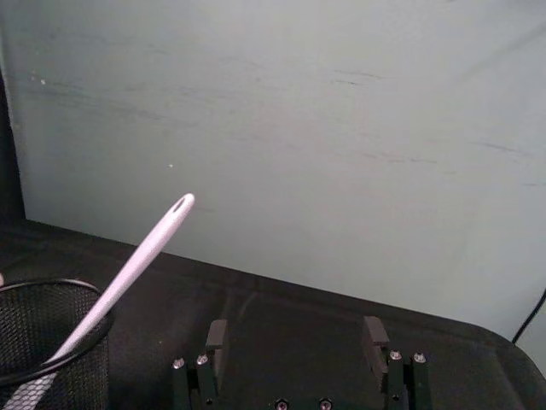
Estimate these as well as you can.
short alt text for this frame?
Pale utensil handle in a black mesh holder
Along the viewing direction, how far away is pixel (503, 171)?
642mm
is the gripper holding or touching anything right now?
No, the jaws are open and empty.
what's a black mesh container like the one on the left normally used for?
Holding pens or utensils
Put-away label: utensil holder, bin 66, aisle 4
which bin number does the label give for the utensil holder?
Bin 66
